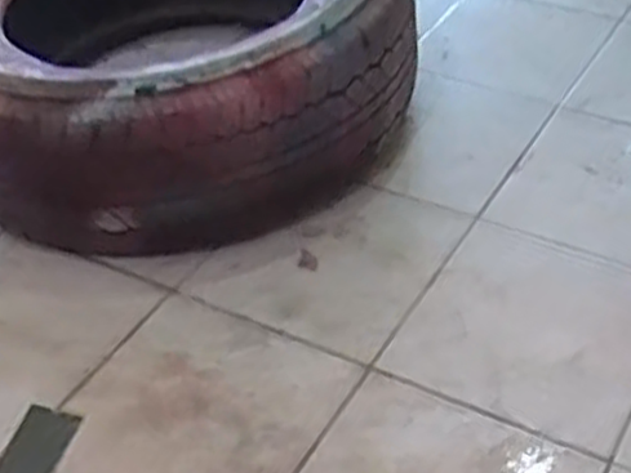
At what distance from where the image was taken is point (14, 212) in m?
1.311

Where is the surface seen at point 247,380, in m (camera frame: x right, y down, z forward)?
(-0.079, 0.169, 1.135)

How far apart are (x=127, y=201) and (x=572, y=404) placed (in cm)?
58.8

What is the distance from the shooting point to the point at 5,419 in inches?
44.77

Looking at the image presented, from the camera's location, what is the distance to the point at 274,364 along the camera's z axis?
115.1 cm

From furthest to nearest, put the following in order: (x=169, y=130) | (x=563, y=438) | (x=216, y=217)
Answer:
(x=216, y=217) → (x=169, y=130) → (x=563, y=438)

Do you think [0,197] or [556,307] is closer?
[556,307]

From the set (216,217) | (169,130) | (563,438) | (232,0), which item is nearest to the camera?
(563,438)

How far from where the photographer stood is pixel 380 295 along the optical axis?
120.2cm

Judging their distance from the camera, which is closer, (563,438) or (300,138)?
(563,438)

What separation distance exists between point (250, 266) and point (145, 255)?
0.143m

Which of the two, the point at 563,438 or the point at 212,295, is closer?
the point at 563,438

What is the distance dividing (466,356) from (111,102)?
1.693 feet

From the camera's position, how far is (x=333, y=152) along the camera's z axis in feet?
4.093

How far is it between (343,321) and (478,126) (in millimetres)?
432

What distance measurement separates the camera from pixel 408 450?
1046 millimetres

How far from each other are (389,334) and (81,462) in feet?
1.236

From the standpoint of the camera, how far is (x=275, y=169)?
1223 millimetres

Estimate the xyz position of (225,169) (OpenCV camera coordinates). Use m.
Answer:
(-0.110, -0.082, 1.189)

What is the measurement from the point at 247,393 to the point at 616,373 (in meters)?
0.425

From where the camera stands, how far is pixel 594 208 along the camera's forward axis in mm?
1260

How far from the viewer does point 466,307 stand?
46.09 inches

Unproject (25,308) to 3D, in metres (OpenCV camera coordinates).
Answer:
(-0.371, 0.093, 1.274)
